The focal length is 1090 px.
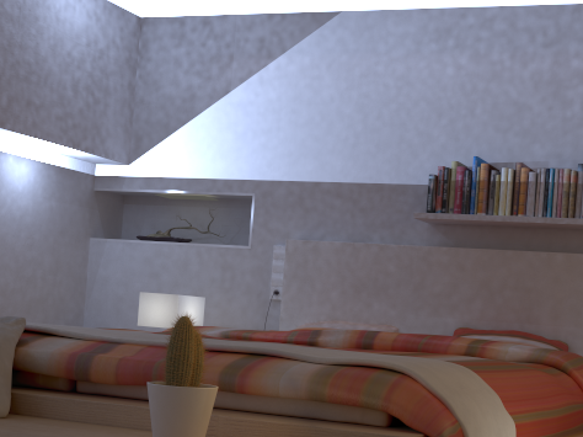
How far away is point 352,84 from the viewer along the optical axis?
575 cm

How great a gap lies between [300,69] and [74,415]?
355 cm

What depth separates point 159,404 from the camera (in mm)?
2185

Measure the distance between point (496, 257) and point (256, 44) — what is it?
5.94 ft

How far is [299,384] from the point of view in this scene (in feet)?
8.09

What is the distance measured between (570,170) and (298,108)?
1560mm

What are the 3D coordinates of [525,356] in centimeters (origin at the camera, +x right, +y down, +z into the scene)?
(89, 52, 407)

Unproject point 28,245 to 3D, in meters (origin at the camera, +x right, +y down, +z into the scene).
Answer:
(-1.37, 0.15, 5.87)

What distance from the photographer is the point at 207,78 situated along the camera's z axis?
20.1 ft

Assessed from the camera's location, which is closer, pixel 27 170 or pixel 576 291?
pixel 576 291

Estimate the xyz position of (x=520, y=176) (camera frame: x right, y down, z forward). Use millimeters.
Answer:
(1080, -199, 5102)

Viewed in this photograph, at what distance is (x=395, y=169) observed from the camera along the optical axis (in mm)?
5586

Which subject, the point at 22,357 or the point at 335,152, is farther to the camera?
the point at 335,152

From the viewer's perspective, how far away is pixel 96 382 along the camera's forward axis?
270 cm

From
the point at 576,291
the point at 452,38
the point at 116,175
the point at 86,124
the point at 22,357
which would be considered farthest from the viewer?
the point at 116,175

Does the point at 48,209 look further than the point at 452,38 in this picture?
Yes

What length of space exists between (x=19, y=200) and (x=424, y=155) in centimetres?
210

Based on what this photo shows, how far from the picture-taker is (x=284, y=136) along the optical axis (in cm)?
588

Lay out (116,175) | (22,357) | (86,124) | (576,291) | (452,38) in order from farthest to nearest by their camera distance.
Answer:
(116,175)
(86,124)
(452,38)
(576,291)
(22,357)

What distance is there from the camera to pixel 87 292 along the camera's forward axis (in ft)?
20.7

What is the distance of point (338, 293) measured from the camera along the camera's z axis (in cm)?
553

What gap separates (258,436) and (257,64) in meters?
3.84

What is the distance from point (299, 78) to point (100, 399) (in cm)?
347
